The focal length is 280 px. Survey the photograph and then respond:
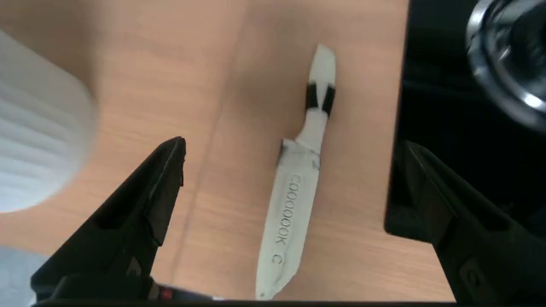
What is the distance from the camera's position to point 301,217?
272mm

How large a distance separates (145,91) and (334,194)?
24.8cm

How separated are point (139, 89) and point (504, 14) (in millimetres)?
441

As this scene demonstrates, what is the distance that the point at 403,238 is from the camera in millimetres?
276

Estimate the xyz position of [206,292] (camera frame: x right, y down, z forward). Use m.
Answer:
(-0.063, 0.133, 0.263)

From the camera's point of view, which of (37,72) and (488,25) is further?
(488,25)

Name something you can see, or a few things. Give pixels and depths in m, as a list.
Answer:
- knife (298,212): 0.272 m

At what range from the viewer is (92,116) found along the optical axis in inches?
12.34

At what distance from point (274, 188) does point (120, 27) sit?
0.290 m

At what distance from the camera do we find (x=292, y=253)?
0.263 metres

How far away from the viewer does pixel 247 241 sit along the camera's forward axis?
277 mm

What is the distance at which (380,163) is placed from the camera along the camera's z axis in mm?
299

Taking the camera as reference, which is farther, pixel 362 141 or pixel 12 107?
pixel 362 141

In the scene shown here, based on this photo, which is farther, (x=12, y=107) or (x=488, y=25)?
(x=488, y=25)

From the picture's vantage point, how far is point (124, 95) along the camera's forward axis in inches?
12.86

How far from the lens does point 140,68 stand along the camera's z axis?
0.337m

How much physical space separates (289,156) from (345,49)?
160 millimetres

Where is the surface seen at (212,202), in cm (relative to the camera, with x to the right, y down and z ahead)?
(-6.2, 5.1, 28.9)
